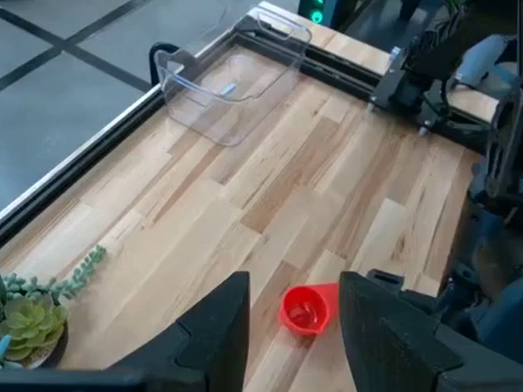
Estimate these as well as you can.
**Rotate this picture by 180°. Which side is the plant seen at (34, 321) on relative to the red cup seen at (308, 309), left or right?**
Right

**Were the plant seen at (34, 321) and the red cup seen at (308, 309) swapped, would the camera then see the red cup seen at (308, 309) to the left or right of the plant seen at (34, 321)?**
Left

